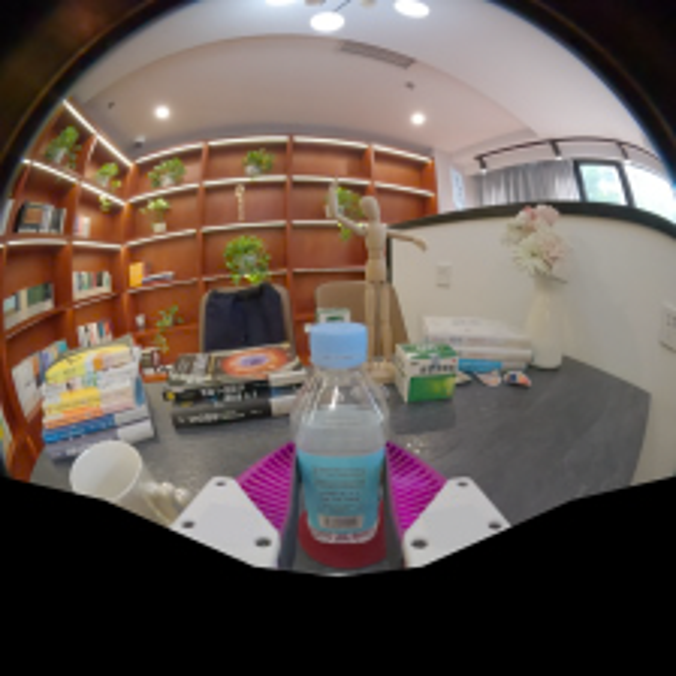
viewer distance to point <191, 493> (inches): 8.0
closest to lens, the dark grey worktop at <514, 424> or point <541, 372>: dark grey worktop at <514, 424>
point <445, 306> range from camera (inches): 40.7
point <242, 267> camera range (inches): 79.2
